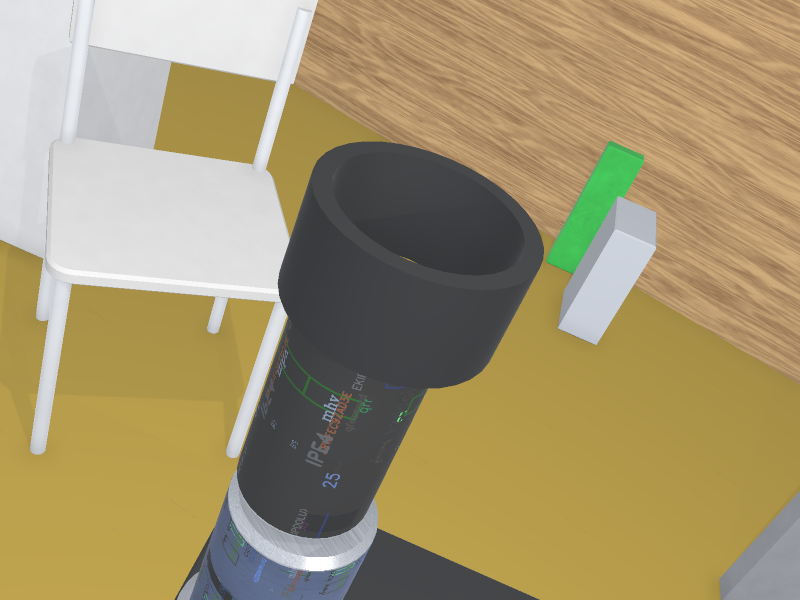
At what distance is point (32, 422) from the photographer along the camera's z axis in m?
1.806

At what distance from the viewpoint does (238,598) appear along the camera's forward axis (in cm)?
43.3

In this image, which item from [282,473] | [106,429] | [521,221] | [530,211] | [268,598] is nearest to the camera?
[521,221]

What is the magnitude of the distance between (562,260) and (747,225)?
56.4 centimetres

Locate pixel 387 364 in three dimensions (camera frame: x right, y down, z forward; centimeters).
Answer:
(-0.4, 2.3, 32.6)

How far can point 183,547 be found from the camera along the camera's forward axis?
1.704 metres

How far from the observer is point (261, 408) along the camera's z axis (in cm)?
39.9

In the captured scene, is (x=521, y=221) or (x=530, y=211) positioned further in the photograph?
(x=530, y=211)

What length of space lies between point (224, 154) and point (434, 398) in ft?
3.531

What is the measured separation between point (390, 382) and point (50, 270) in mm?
1298

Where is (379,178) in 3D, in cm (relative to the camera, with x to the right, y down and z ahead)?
(-0.8, -4.9, 37.1)

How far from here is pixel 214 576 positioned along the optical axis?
0.443 m

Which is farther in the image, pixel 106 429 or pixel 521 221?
pixel 106 429

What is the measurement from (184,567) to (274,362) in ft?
4.610

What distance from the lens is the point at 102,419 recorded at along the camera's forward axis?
6.134ft

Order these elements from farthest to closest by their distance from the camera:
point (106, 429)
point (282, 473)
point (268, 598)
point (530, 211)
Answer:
1. point (530, 211)
2. point (106, 429)
3. point (268, 598)
4. point (282, 473)

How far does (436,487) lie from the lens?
2.035m

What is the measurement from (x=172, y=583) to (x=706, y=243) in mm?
1949

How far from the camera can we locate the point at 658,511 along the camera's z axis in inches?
87.40

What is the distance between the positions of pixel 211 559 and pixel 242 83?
2.936 meters

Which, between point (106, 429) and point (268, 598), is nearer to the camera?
point (268, 598)

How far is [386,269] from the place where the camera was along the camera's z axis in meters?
0.304

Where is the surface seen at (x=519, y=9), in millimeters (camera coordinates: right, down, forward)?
(369, -897, 2835)
